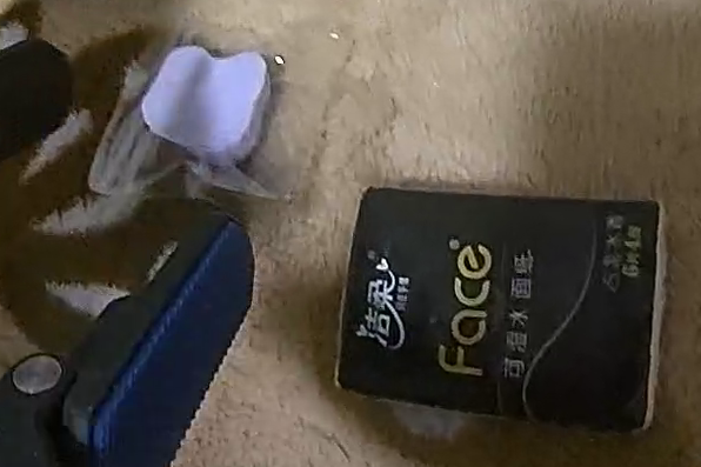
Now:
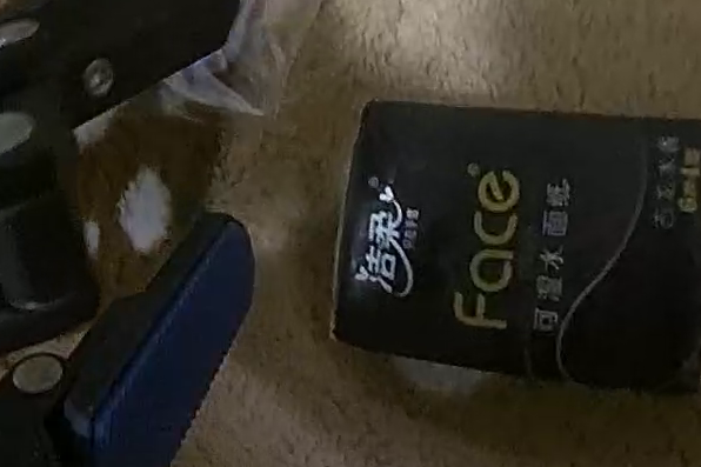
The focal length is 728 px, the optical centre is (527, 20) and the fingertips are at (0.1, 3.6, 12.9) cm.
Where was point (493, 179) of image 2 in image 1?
[470, 251]
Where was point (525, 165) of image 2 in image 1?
[496, 239]
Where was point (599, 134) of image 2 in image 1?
[557, 214]
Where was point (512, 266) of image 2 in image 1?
[486, 323]
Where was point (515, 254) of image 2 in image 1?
[488, 313]
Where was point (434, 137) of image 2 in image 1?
[422, 217]
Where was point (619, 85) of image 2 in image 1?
[579, 172]
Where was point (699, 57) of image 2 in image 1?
[647, 146]
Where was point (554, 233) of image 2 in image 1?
[520, 296]
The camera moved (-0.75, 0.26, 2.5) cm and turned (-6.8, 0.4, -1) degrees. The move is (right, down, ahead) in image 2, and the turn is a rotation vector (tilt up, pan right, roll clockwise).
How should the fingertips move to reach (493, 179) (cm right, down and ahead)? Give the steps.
In image 1: (470, 251)
Lens distortion: too large to triangulate
Depth by eye ~ 11.7 cm
Right of the camera = (x - centre x) * depth / focal length = (493 - 527) * 11.7 / 728 = -0.5 cm
Down from the camera = (y - centre y) * depth / focal length = (179 - 20) * 11.7 / 728 = 2.6 cm
From the fingertips = (right, down, depth) - fingertips = (-0.5, 2.6, 11.7) - (0.1, 3.6, 12.9) = (-0.6, -1.0, -1.2) cm
Between the fingers? maybe
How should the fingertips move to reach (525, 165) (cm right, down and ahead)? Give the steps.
In image 1: (496, 239)
Lens distortion: small
Without the rotation = (496, 239) rotated by (6.8, -0.4, 1) degrees = (489, 147)
Parallax in x = 489 - 525 = -36 px
Pixels from centre = 489 - 527 = -38 px
Depth = (focal length * move right - pixels from centre * move ahead) / parallax = (728 * (-0.75) - (-38) * 2.5) / (-36) = (-546 - (-95)) / (-36) = -451 / (-36) = 12.5 cm
Right of the camera = (x - centre x) * depth / focal length = (525 - 527) * 12.5 / 728 = 0.0 cm
Down from the camera = (y - centre y) * depth / focal length = (165 - 20) * 12.5 / 728 = 2.5 cm
From the fingertips = (right, down, depth) - fingertips = (0.0, 2.5, 12.5) - (0.1, 3.6, 12.9) = (-0.1, -1.1, -0.4) cm
Between the fingers? maybe
